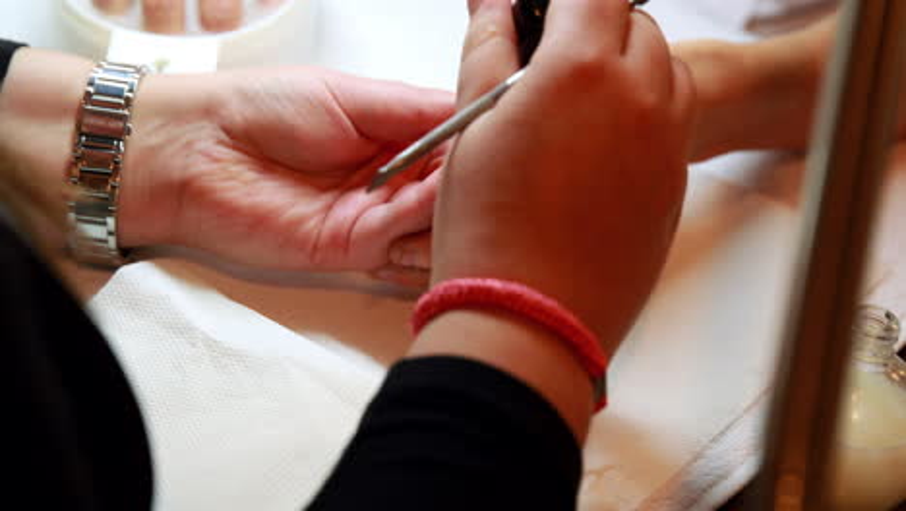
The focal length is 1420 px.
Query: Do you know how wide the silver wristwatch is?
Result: 1.7 centimeters
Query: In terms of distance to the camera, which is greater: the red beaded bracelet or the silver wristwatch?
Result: the silver wristwatch
